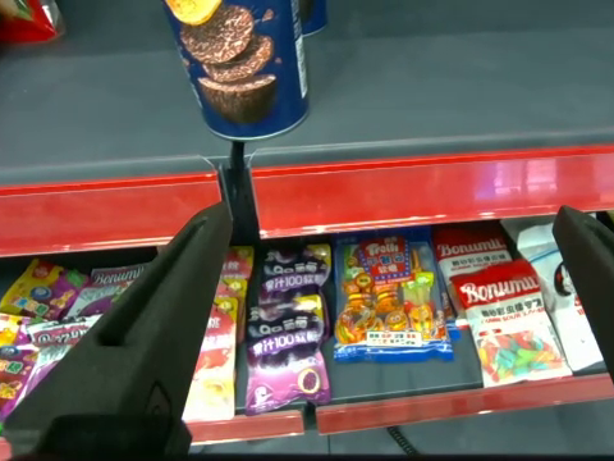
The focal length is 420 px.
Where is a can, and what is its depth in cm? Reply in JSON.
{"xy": [238, 36], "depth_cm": 20.2}
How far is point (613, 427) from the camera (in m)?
0.912
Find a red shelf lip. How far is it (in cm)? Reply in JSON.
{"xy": [429, 190], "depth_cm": 23.9}
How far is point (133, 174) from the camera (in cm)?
23.2
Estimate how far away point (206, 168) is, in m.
0.233
